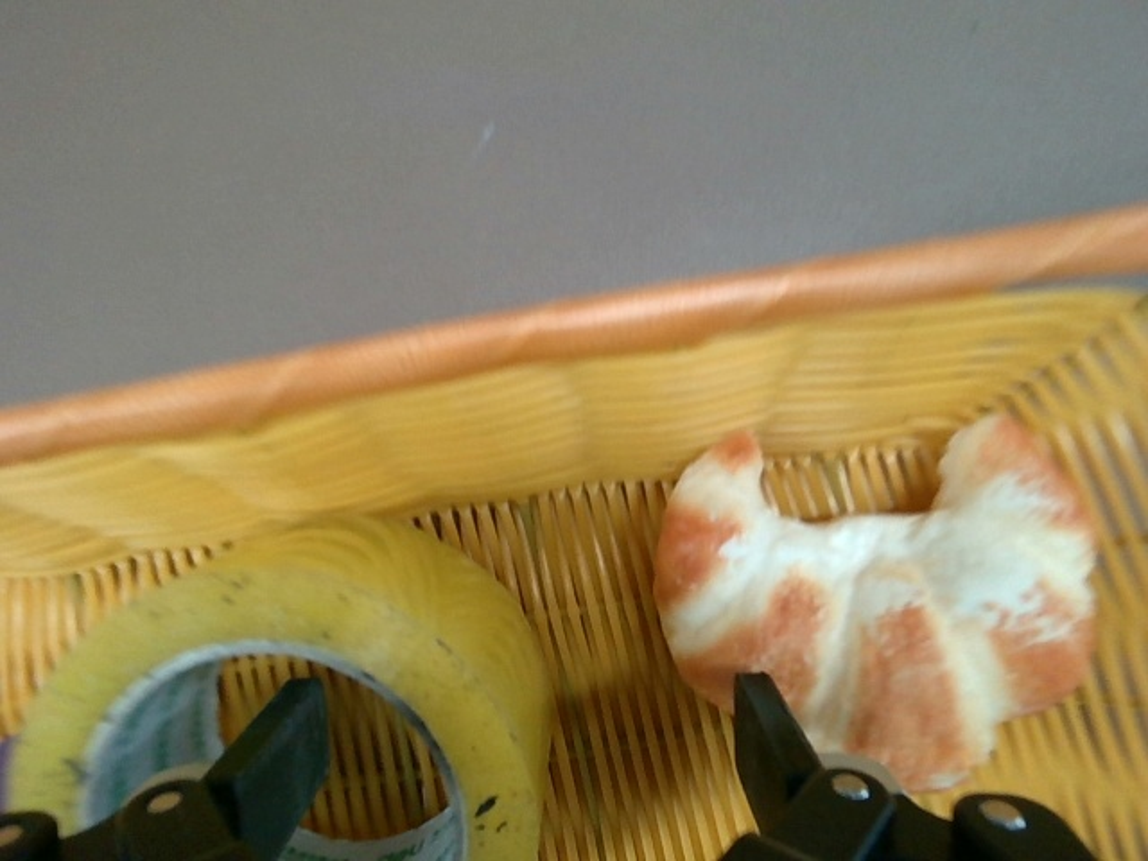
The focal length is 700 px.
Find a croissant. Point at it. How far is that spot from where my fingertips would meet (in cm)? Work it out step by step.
Where the fingertips would meet: pixel (532, 686), depth ≈ 16.4 cm
Croissant: pixel (878, 619), depth ≈ 15.2 cm
Ahead = object depth - fingertip depth = 15.2 - 16.4 = -1.2 cm
Right of the fingertips ≈ 7.7 cm
Down from the fingertips ≈ -1.9 cm
Straight-line distance = √(ahead² + right² + down²) = √((-1.2)² + 7.7² + (-1.9)²) = 8.0 cm
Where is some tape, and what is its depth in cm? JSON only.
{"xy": [359, 608], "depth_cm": 14.0}
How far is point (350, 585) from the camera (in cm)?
14.1
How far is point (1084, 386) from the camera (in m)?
0.158
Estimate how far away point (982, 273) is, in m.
0.131
